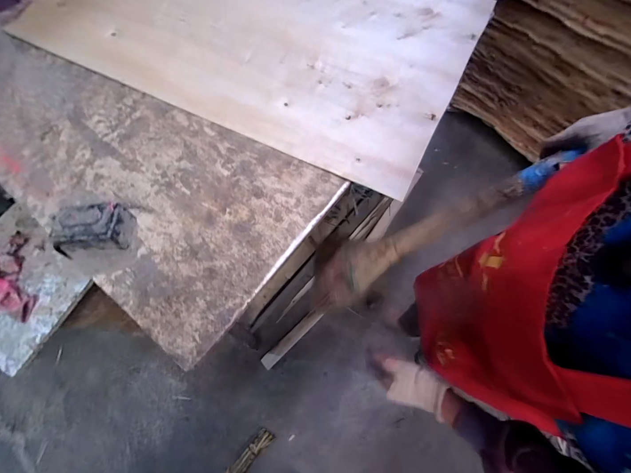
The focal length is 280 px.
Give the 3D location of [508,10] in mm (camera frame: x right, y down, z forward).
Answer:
(680, -797, 976)

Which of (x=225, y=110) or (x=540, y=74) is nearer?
(x=225, y=110)

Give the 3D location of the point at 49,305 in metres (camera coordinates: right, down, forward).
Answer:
(-0.801, 0.208, 0.832)

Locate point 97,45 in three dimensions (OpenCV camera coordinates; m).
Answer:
(-0.580, -0.509, 0.735)

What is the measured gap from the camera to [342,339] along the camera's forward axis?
121.3 centimetres

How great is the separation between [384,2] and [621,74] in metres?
0.745

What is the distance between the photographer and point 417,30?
73.2cm

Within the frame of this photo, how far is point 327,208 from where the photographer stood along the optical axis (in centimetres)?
56.7

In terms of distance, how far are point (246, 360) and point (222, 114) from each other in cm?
98.2

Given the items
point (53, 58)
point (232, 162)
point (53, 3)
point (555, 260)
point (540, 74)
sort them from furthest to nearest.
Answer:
point (540, 74) > point (53, 3) > point (53, 58) > point (232, 162) > point (555, 260)

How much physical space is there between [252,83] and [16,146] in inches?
21.81

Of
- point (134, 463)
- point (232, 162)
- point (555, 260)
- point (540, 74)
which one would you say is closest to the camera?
point (555, 260)

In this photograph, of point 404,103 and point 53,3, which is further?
point 53,3

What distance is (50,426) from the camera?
1.112m

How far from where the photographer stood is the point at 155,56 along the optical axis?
0.712 meters

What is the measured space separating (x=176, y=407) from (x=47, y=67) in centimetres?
126.0

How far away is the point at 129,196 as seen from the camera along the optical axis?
0.579 m

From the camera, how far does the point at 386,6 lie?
0.764 m

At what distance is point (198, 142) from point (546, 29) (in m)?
1.152

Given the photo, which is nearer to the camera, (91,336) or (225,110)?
(225,110)

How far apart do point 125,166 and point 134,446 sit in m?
1.203

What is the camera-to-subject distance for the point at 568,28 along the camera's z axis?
85.7 centimetres

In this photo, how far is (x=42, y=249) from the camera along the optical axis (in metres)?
0.879
